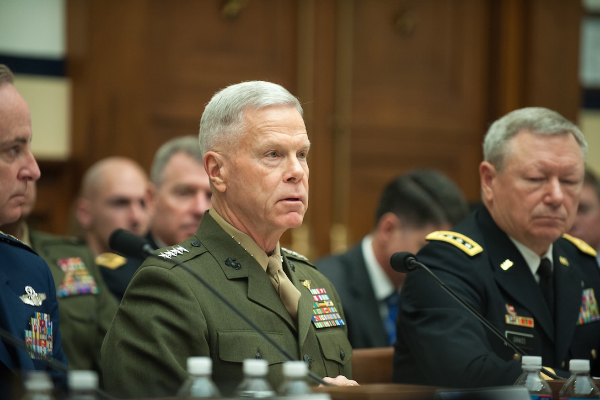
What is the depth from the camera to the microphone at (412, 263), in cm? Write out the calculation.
Opposite edges: (390, 259), (561, 378)
Physical span parallel to the image plane ~ 34.8 cm
Span in the image = sqrt((561 - 390)**2 + (378 - 259)**2) = 208 px
Focal length ~ 2450 px
Depth = focal length * physical span / span in the image = 2450 * 34.8 / 208 = 409.9 cm
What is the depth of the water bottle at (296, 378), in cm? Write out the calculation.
Opposite edges: (294, 360), (294, 396)
Physical span parallel to the image plane ~ 5.3 cm
Span in the image = 396 - 360 = 36 px
Depth = focal length * physical span / span in the image = 2450 * 5.3 / 36 = 360.7 cm
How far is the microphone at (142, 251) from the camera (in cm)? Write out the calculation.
Opposite edges: (108, 239), (333, 385)
Physical span parallel to the image plane ~ 43.4 cm
Span in the image = sqrt((333 - 108)**2 + (385 - 239)**2) = 268 px
Depth = focal length * physical span / span in the image = 2450 * 43.4 / 268 = 396.8 cm
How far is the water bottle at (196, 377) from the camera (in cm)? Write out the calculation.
Opposite edges: (176, 394), (220, 394)
Physical span parallel to the image plane ~ 6.5 cm
Span in the image = 220 - 176 = 44 px
Depth = focal length * physical span / span in the image = 2450 * 6.5 / 44 = 361.9 cm
